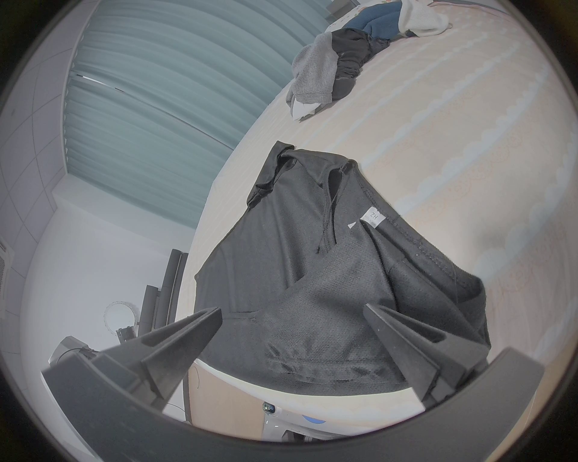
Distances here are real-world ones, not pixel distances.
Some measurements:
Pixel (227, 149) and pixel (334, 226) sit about 69 inches from each other.
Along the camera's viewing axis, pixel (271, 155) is 12 inches out.
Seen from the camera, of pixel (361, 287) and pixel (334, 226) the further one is pixel (334, 226).
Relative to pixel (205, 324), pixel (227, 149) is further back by 56 inches.
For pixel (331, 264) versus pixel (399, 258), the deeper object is pixel (331, 264).
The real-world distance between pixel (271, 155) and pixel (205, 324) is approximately 13 inches.
